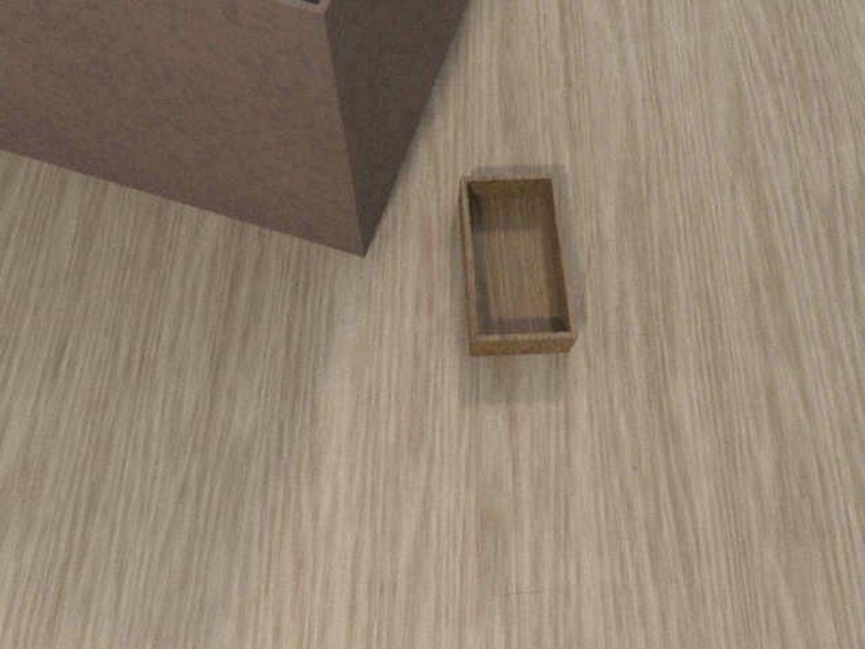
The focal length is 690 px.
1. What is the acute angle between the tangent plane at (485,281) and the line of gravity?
90 degrees
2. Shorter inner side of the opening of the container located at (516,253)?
3.7cm
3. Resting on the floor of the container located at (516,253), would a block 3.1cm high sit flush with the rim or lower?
No
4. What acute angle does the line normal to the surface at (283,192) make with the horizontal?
0 degrees
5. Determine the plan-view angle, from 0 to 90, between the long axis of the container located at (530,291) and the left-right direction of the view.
87 degrees
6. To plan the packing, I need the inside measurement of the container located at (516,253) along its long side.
7.2cm
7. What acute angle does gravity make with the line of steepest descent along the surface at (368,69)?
0 degrees
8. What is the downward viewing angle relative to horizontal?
69 degrees
